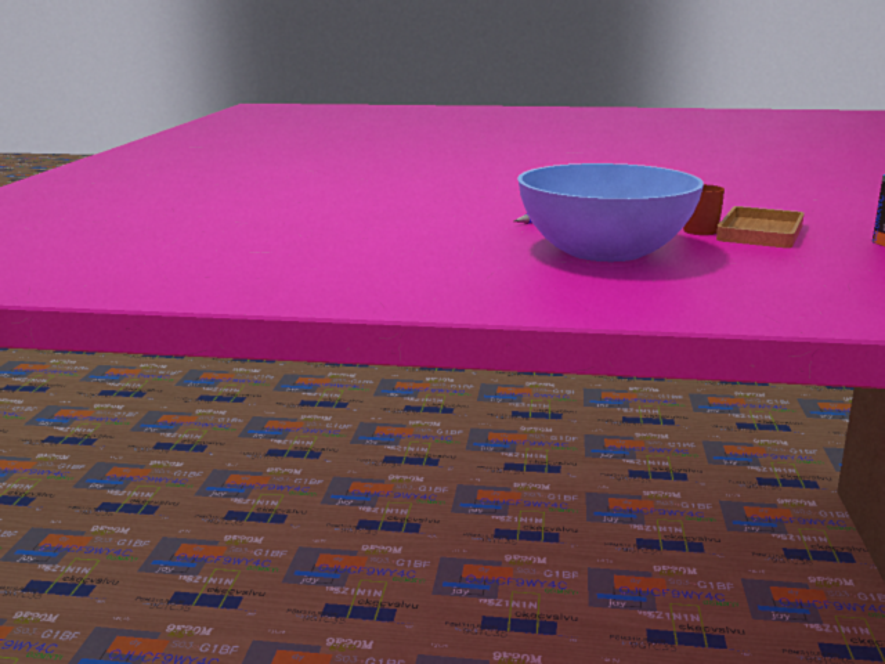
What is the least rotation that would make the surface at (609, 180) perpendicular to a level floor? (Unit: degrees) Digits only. 16
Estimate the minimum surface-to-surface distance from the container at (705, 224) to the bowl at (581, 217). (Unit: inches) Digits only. 1.0
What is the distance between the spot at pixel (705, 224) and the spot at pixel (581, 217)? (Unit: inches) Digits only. 6.3
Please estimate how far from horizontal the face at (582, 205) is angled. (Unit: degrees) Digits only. 81
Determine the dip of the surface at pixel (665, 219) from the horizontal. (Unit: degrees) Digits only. 69
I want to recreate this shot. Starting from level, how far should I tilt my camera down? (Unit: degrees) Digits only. 20
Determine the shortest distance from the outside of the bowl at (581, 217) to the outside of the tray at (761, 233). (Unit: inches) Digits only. 1.7
